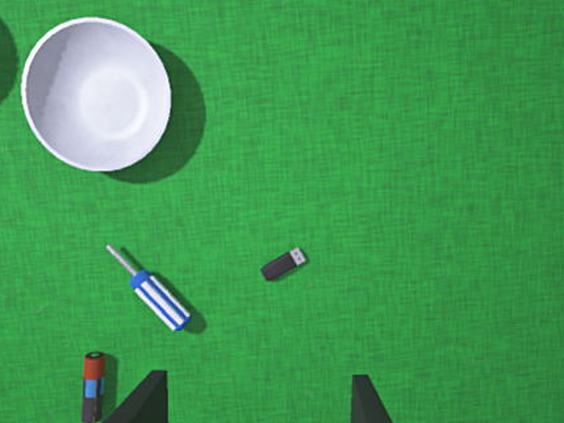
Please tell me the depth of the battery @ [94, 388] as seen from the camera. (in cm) approx. 38.7 centimetres
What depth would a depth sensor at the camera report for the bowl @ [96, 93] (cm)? approx. 37.7 centimetres
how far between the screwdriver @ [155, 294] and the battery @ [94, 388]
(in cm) approx. 11.1 centimetres
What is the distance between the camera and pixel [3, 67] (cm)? approx. 38.2 centimetres
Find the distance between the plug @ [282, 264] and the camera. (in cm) approx. 37.9 centimetres
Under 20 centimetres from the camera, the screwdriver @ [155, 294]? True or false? false
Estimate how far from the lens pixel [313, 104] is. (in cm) approx. 37.4 centimetres
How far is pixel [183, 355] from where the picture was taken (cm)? approx. 39.9 centimetres
